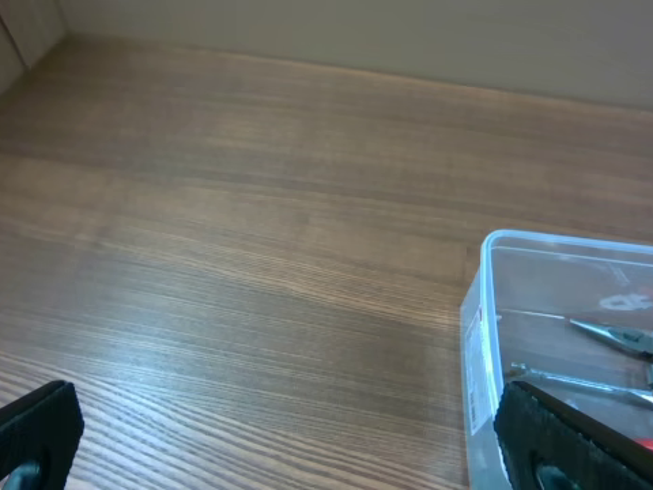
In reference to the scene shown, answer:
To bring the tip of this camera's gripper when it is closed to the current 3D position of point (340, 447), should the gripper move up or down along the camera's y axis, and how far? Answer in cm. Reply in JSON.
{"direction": "down", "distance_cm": 12.0}

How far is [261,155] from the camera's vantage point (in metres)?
0.524

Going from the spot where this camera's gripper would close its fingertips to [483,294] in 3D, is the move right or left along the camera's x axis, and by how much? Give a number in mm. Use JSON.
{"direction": "right", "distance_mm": 115}

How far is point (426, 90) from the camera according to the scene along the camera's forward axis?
612 mm

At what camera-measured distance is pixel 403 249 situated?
0.449 meters

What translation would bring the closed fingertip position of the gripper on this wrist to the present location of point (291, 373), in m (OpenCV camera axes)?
(-0.021, 0.074, 0.274)

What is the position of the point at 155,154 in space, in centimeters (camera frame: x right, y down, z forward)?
(-20.7, -11.0, 51.9)

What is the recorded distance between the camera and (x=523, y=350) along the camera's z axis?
1.286ft

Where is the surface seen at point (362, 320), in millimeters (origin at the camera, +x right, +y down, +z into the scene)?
(31, 68, 400)

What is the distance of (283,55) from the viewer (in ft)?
2.126

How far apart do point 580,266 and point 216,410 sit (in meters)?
0.310

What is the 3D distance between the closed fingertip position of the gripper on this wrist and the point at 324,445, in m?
0.270

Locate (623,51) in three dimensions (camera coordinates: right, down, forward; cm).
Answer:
(35.7, -23.4, 55.7)

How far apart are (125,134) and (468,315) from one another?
0.452 m

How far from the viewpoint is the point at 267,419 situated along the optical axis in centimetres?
34.5

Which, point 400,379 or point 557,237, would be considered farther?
point 400,379

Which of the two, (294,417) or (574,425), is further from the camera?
(294,417)

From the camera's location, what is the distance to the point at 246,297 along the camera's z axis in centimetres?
40.8

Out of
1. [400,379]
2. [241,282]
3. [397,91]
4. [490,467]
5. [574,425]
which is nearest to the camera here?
[574,425]

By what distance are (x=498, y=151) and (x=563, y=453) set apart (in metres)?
0.515

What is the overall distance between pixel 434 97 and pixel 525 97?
0.400 ft

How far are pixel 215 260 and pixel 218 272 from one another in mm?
15

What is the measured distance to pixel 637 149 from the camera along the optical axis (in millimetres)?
554

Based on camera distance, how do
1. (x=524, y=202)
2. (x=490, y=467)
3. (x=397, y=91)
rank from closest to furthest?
(x=490, y=467) < (x=524, y=202) < (x=397, y=91)

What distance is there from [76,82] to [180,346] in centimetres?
45.4

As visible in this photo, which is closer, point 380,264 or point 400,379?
point 400,379

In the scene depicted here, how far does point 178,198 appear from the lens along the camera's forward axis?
479mm
